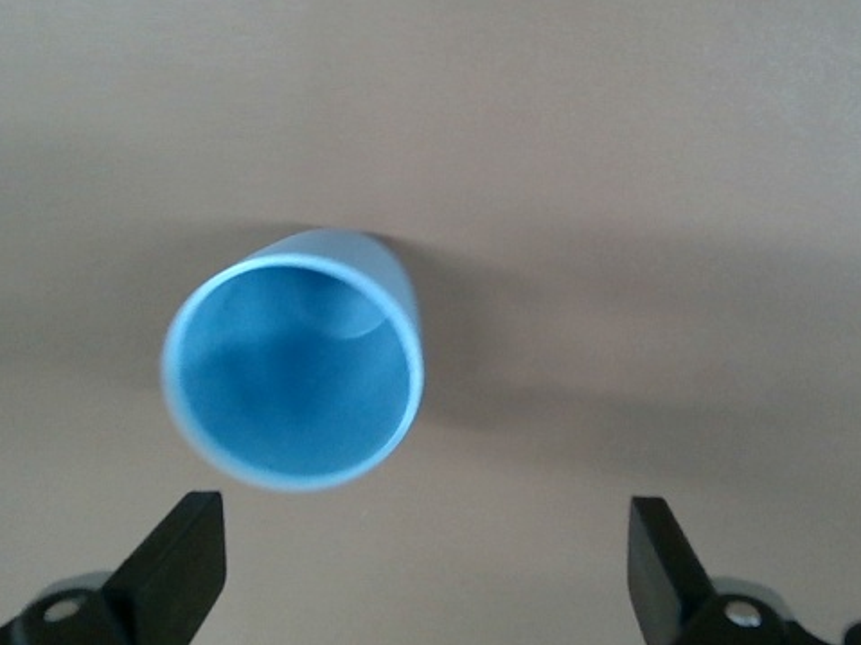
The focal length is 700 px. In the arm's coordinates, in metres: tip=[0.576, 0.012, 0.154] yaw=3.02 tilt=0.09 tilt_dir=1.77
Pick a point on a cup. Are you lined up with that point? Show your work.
Cup: pixel (292, 356)
Where the gripper would land: (442, 317)
Error right in the picture ≈ -0.064 m
Error up in the picture ≈ -0.009 m
Picture right, in the arm's axes = (cos(yaw), sin(yaw)) = (cos(3.02), sin(3.02)) = (-0.993, 0.121)
Picture up, in the arm's axes = (-sin(yaw), cos(yaw)) = (-0.121, -0.993)
Move = error right × picture right + error up × picture up = -0.064 × (-0.993, 0.121) + (-0.009) × (-0.121, -0.993) = (0.065, 0.001) m
New position = tip + move = (0.576, 0.012) + (0.065, 0.001) = (0.641, 0.013) m
Distance to move = √(0.065² + 0.001²) = 0.065 m
Lined up (within 0.02 m)? 0.065 ≥ 0.02, so no
